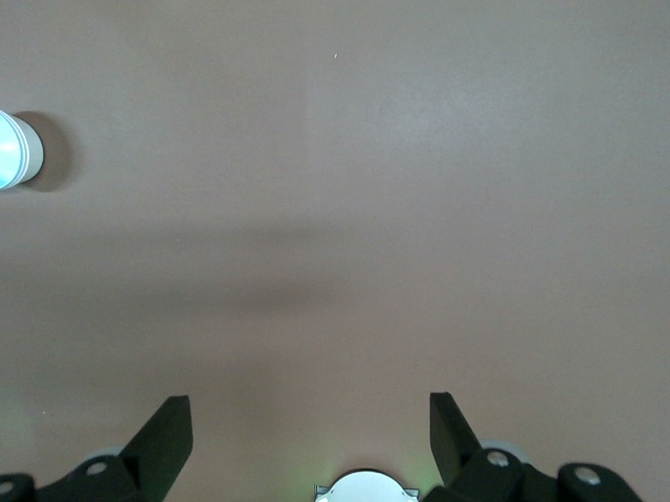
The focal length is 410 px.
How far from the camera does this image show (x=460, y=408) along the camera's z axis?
0.68m

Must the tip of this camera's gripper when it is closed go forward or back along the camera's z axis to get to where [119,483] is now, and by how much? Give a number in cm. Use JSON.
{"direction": "back", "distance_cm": 6.7}

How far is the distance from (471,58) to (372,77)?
141 millimetres

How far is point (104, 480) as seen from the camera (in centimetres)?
9.9

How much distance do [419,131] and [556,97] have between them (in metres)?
0.20

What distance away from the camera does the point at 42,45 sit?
1.934ft

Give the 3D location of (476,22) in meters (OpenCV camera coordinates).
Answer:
(0.192, -0.317, 0.553)

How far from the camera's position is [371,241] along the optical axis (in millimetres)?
627

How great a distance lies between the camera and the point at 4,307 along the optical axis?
0.69 m

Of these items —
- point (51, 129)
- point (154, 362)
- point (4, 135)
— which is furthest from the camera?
point (154, 362)

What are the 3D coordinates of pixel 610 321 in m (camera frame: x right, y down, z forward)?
(0.431, 0.109, 0.633)

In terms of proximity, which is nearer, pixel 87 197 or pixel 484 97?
pixel 484 97

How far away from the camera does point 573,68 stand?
55.8cm

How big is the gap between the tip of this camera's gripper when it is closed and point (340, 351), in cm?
51.7

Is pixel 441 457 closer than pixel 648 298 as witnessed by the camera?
Yes

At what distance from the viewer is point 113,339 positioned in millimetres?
688

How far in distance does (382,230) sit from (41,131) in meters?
0.55

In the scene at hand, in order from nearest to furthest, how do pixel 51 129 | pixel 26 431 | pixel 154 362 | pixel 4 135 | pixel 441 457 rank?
pixel 441 457 → pixel 4 135 → pixel 51 129 → pixel 154 362 → pixel 26 431

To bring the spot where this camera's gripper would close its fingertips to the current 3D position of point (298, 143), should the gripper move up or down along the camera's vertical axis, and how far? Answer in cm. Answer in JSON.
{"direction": "up", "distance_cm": 22.2}

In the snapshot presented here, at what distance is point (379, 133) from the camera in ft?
1.94

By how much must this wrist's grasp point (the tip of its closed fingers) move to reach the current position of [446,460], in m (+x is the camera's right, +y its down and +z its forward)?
(0.045, 0.005, -0.039)

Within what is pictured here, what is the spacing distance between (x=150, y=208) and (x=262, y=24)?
324mm

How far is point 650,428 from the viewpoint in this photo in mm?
669

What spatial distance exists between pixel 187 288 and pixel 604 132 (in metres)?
0.67

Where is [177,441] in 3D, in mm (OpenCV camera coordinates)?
(-55, 65, 137)

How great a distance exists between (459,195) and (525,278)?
16.9 centimetres
